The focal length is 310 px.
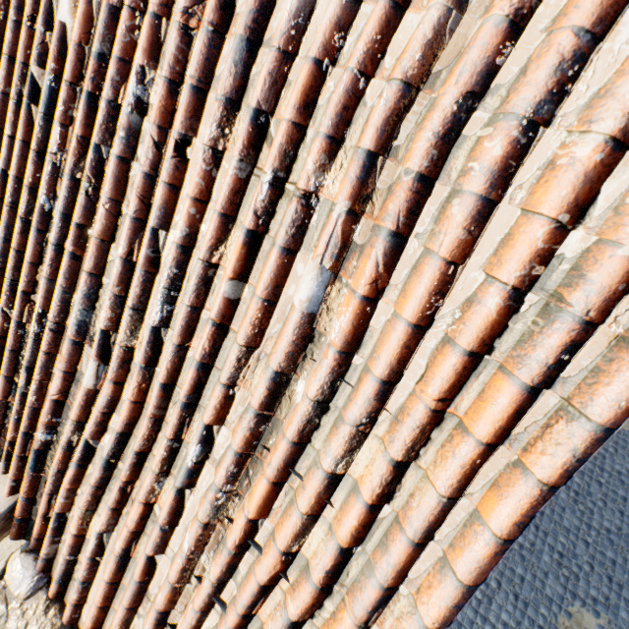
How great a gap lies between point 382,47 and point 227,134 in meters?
0.67

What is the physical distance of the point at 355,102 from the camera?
3.59ft

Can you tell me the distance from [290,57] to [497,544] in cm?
180

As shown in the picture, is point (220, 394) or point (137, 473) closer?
point (220, 394)

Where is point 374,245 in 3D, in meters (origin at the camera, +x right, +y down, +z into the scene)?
(0.20, -0.23, 1.07)

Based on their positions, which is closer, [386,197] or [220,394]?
[386,197]

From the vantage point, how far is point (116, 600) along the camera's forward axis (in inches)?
74.5

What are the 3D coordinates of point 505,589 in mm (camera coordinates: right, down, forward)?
(2690, 3866, 4426)

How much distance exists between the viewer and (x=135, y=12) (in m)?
1.50

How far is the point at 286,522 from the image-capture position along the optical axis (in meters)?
1.31

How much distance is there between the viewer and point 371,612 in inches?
45.1

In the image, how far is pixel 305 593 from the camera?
1248 millimetres

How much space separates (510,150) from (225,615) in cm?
223

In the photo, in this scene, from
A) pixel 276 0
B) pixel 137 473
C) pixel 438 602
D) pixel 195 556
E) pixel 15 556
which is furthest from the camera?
pixel 15 556

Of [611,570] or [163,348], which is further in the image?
[611,570]

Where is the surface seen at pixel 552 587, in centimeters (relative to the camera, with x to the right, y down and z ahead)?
(336, 384, 443)

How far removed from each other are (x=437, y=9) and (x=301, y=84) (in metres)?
0.47

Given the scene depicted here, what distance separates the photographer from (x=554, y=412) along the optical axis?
0.91 m

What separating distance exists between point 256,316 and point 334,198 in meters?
0.55

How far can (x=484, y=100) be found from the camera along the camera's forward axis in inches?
37.3

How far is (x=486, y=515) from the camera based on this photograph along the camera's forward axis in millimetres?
972

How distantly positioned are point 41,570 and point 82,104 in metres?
3.01

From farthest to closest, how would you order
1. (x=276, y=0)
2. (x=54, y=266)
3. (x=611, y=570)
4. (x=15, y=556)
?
(x=611, y=570) → (x=15, y=556) → (x=54, y=266) → (x=276, y=0)
